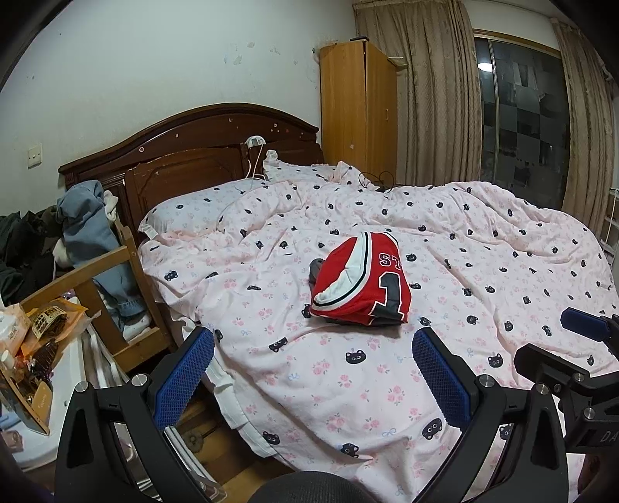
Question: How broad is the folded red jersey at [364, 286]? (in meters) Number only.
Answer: 0.210

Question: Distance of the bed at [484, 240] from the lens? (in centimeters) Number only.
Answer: 74.1

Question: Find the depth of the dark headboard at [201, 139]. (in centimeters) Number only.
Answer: 107.3

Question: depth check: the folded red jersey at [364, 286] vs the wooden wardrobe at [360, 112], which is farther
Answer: wooden wardrobe

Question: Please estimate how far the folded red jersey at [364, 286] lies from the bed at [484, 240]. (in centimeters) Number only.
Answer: 67.1

